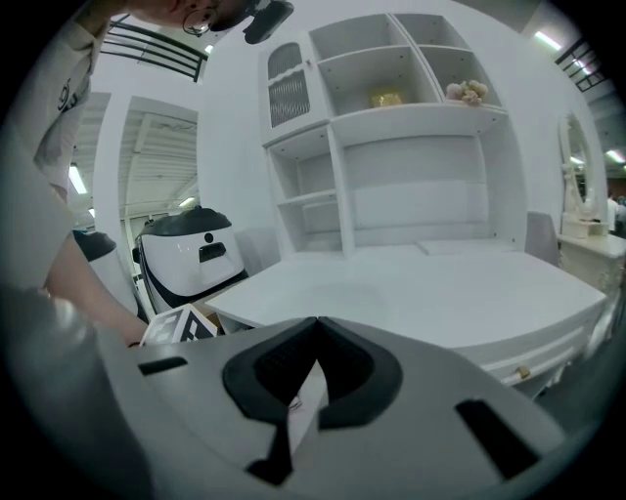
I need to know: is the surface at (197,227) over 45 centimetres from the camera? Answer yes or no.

yes

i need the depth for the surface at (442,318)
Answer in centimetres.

around 17.6 centimetres

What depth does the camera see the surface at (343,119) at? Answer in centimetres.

around 40.4 centimetres

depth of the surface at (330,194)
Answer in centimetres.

around 50.7 centimetres

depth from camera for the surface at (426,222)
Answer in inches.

around 22.7 inches

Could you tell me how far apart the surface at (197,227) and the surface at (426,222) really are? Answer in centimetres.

around 109.5 centimetres

